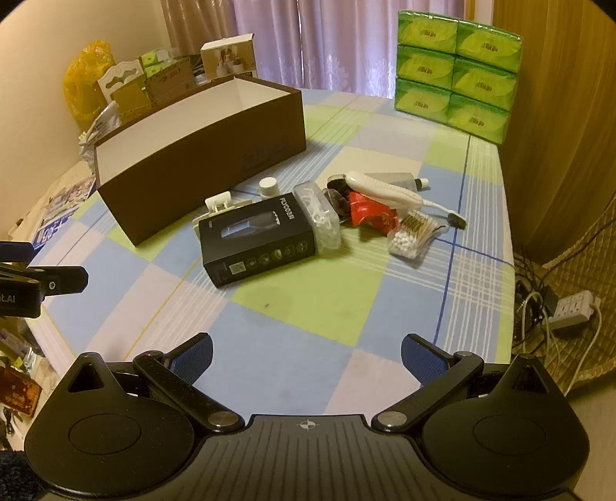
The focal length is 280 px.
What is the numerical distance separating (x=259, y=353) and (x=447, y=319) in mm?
202

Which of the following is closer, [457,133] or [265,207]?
[265,207]

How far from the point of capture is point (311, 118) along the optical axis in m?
0.581

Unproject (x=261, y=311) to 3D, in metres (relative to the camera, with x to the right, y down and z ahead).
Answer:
(-0.050, 0.050, 0.310)

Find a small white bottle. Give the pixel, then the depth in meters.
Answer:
(268, 187), 0.374 meters

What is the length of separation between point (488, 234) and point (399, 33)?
1.533ft

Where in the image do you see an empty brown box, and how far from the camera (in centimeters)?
[200,170], 39.1 centimeters

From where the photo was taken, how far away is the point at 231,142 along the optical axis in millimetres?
395

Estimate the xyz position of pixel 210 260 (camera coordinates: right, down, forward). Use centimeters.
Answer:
(-10.4, -0.6, 30.1)

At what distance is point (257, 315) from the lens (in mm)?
307

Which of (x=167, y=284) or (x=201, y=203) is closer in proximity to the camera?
(x=167, y=284)

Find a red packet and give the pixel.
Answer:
[369, 214]

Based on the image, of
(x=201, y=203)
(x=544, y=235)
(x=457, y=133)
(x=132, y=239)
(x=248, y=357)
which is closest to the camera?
(x=248, y=357)

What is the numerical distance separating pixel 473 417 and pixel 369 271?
0.282m

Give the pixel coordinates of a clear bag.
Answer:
[319, 216]

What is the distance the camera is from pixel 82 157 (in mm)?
963

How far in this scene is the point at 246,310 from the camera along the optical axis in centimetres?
31.2

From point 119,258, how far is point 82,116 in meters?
1.529

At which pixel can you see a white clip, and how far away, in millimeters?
(217, 204), 365 millimeters

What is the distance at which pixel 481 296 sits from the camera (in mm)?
293

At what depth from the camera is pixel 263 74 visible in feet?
4.913

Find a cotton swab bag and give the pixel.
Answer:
(412,235)

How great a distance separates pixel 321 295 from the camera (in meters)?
0.317
